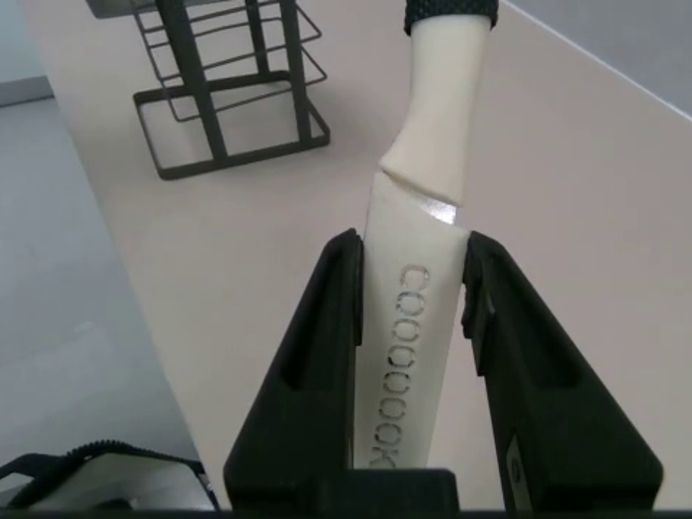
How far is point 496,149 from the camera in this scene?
45.5 centimetres

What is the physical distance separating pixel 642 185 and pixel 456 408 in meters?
0.302

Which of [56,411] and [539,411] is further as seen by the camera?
[56,411]

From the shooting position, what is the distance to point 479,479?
29.0 centimetres

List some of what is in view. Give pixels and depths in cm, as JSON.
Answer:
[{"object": "dimpled blade", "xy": [420, 309], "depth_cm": 12.4}]

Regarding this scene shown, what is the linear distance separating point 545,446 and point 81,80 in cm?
54.7

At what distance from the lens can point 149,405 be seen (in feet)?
3.299

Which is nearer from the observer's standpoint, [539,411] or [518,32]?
[539,411]

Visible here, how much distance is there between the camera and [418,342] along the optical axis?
0.127 meters

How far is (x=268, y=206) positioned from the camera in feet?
1.328

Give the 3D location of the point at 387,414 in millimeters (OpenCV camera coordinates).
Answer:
(12, 44, 134)

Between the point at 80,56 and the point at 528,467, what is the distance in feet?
1.904

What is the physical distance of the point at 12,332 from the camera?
1141 mm

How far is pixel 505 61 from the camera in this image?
0.537m

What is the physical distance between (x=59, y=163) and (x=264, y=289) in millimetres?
1311

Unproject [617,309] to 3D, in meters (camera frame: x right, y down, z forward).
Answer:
(0.219, 0.040, 0.362)

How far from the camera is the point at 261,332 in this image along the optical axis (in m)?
0.336
